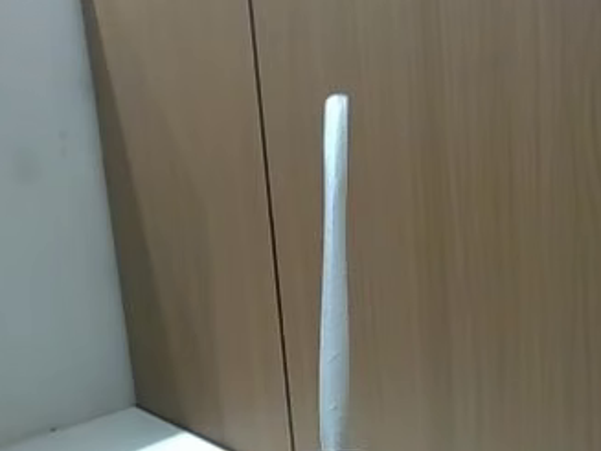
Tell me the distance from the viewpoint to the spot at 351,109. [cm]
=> Around 60.3cm.
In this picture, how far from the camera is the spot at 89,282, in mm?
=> Around 981mm.
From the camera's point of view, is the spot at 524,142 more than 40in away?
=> No.
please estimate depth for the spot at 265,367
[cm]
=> Around 75.9cm.
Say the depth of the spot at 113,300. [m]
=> Around 1.005m.
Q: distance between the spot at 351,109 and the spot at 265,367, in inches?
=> Around 11.8in.
